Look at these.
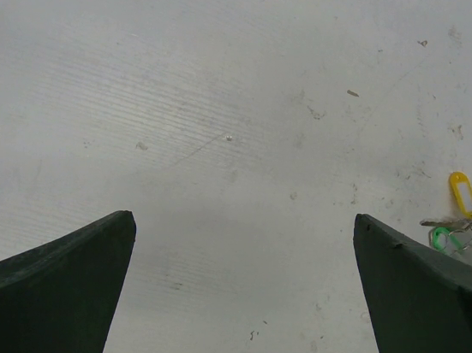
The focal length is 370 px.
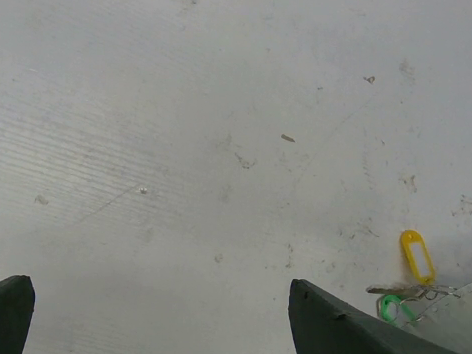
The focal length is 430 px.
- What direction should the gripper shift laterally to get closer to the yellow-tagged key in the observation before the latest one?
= right
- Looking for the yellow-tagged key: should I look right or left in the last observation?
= right
